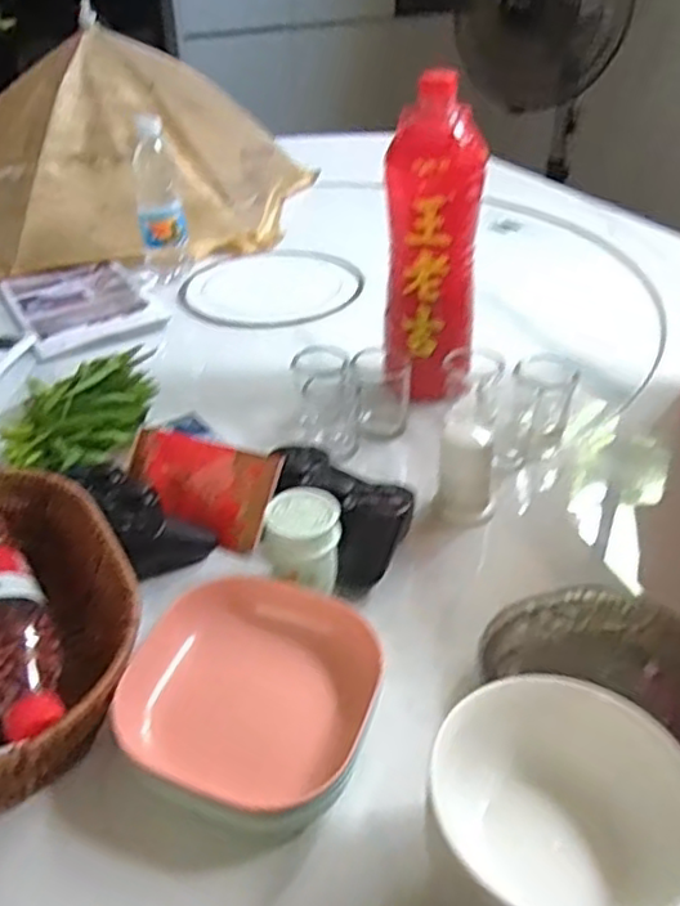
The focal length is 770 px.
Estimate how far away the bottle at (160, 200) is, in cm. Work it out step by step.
Endpoints: (142, 114), (173, 281)
True span ~ 24.0 cm
Span in the image = sqrt((173 - 142)**2 + (281 - 114)**2) = 170 px
Depth = focal length * true span / span in the image = 770 * 24.0 / 170 = 108.7 cm
